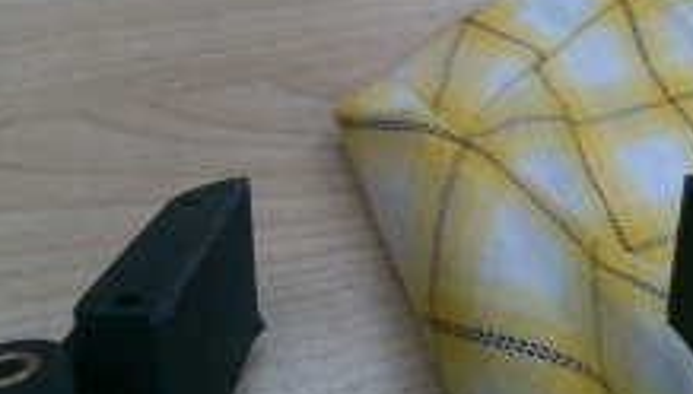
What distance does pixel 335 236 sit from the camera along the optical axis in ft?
0.405

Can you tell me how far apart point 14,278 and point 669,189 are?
4.79 inches

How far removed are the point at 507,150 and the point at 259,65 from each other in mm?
53

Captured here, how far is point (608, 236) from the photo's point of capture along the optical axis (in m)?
0.129

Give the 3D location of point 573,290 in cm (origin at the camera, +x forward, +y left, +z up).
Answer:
(9.7, -3.3, -1.3)

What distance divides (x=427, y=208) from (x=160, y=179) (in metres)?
0.049

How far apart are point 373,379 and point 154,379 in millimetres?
53

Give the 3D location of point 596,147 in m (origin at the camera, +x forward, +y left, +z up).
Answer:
(0.140, -0.052, 0.010)

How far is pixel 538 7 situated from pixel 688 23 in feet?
0.125

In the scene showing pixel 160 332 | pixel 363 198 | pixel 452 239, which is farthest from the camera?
pixel 363 198

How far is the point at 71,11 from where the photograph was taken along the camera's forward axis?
0.141 meters

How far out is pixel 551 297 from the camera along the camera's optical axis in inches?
3.70

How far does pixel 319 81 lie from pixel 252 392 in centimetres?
6.3

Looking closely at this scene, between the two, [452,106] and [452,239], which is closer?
[452,239]

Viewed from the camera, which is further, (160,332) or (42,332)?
(42,332)

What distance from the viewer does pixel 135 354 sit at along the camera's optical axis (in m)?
0.066

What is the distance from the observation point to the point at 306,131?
0.134m

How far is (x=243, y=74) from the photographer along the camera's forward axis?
0.455 feet

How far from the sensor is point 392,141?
11.3 centimetres

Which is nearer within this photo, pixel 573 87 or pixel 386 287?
pixel 386 287

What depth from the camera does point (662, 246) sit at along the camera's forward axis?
0.130 m

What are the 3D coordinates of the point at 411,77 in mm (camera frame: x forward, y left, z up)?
(134, -13, 23)

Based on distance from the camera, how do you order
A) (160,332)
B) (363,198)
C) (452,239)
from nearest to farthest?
1. (160,332)
2. (452,239)
3. (363,198)
